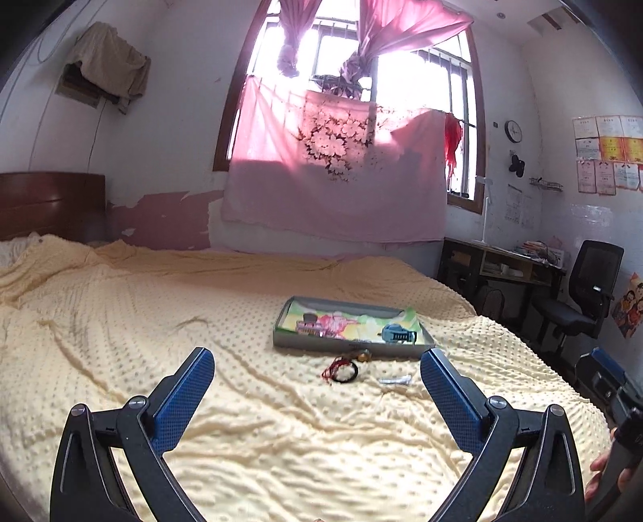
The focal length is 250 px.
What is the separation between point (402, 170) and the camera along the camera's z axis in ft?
4.32

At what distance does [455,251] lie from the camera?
132.1 cm

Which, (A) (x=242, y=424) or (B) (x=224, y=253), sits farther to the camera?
(B) (x=224, y=253)

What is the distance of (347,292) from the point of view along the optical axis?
105.9cm

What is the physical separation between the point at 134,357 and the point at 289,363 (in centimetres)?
28.3

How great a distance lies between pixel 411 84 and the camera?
1.21 metres

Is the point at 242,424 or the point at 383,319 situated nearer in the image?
the point at 242,424

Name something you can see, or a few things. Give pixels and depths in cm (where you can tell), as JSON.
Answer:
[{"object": "black office chair", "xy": [579, 297]}, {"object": "wooden headboard", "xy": [48, 205]}, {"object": "shallow grey box", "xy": [350, 345], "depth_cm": 47.4}, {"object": "silver clip", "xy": [396, 380], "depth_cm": 38.7}, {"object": "desk", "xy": [502, 265], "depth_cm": 117.8}, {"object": "yellow dotted bedspread", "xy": [161, 321], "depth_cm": 49.5}]

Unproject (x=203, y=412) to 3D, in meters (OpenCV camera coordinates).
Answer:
(-0.143, 0.166, 0.253)

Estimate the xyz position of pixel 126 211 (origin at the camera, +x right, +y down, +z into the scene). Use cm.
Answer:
(-130.3, -47.0, 126.1)

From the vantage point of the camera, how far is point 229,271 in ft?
3.76

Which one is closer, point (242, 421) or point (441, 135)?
point (242, 421)

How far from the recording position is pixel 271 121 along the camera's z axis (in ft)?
4.02

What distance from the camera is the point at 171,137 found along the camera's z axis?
1171 mm

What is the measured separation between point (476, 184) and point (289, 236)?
133.5 cm

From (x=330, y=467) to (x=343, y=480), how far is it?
0.070 ft

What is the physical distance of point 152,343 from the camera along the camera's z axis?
1.309 ft

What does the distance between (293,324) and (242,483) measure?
1.411 feet
